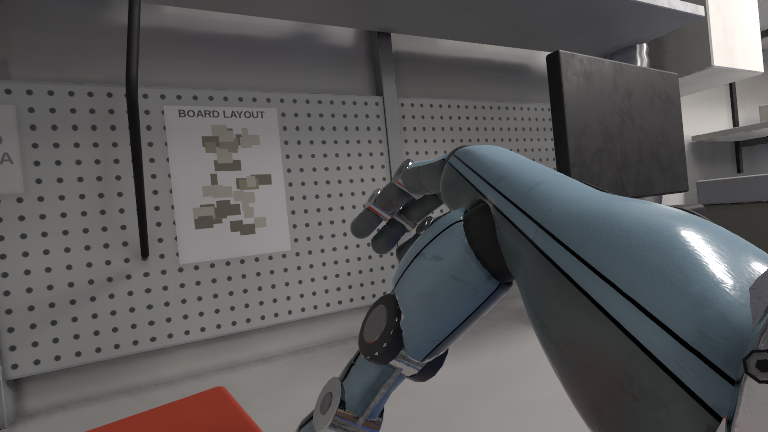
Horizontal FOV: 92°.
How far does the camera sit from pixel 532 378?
1.839 feet

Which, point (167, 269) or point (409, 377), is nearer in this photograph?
point (409, 377)

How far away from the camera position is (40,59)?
634 mm

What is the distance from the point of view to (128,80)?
1.369 feet

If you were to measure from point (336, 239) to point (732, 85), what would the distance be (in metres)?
1.82

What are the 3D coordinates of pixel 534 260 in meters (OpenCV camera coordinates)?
(0.031, 0.009, 0.078)

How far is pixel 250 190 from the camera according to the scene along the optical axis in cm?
72.7

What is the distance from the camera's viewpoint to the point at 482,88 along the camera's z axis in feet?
3.35

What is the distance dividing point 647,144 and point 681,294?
2.977 feet

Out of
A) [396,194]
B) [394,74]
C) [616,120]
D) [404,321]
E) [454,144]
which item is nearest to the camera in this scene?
[404,321]

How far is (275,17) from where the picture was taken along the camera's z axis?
0.75 metres

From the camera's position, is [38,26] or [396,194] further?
[38,26]

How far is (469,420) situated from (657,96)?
0.80 m

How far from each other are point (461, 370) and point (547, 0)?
2.505 feet

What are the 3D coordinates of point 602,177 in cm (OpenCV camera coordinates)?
(41.2, -7.3, 69.9)

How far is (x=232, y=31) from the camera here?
76.1cm

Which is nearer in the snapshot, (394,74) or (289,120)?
(289,120)

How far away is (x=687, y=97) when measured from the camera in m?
1.43

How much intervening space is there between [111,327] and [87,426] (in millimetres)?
149

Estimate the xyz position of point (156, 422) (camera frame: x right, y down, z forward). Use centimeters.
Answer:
(-18.4, 16.7, 30.0)

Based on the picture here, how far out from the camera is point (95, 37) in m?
0.67

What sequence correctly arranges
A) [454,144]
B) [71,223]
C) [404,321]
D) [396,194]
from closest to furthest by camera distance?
[404,321] → [396,194] → [71,223] → [454,144]

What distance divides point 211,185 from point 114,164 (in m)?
0.15
